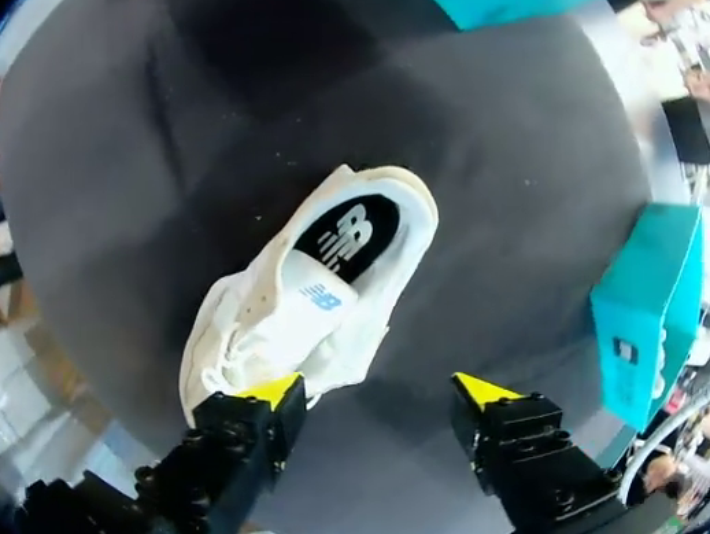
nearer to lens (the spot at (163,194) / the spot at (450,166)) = The spot at (163,194)
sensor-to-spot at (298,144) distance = 24.1 cm
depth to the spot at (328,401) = 28.7 cm
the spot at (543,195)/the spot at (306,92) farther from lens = The spot at (543,195)
